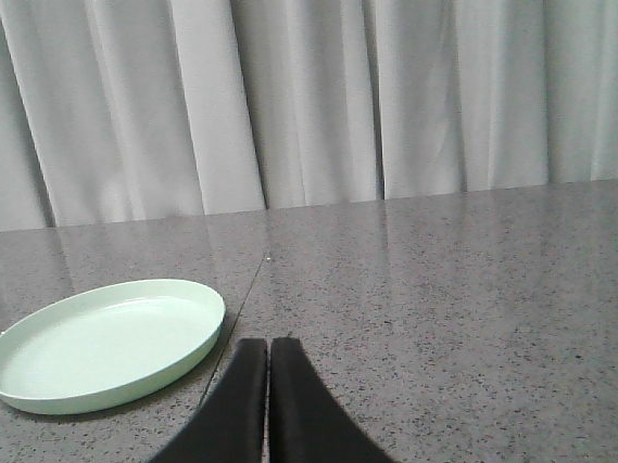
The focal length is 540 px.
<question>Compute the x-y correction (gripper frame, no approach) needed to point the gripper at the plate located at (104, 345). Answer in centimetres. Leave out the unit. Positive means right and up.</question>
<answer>-13.1, -16.6</answer>
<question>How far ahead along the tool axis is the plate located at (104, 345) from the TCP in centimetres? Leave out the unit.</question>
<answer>27.9</answer>
